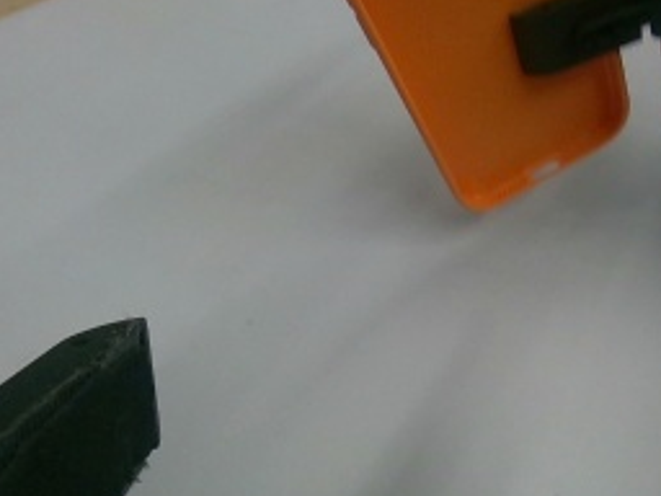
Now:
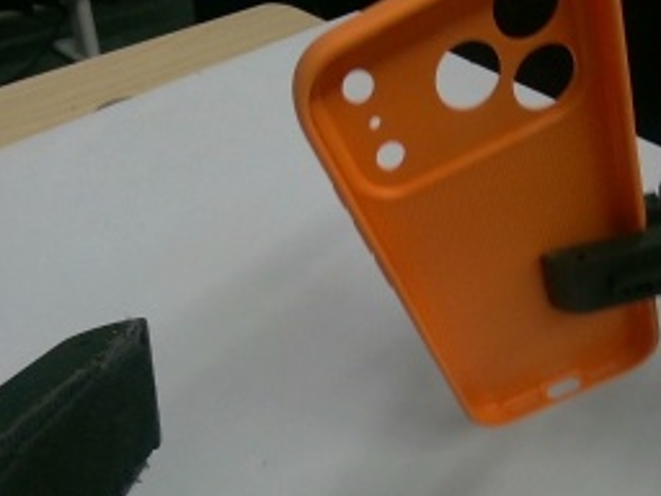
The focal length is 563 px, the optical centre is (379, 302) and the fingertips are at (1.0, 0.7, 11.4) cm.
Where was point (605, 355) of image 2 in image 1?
[579, 132]
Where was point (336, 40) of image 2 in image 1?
out of view
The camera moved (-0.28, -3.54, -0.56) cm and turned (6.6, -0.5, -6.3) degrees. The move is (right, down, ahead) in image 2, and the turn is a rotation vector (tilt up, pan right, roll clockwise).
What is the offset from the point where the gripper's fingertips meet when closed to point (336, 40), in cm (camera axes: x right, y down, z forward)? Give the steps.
Same point in image 1: out of view, so can't triangulate
Depth by eye ≈ 12.3 cm
Right of the camera = (x − centre x) × depth ÷ focal length = (336 − 379) × 12.3 ÷ 563 = -0.9 cm
Down from the camera = (y − centre y) × depth ÷ focal length = (40 − 302) × 12.3 ÷ 563 = -5.7 cm
From the fingertips = (right, down, depth) − fingertips = (-0.9, -5.7, 12.3) − (1.0, 0.7, 11.4) = (-1.9, -6.4, 0.9) cm
If I closed now, would that point be between the fingertips? no
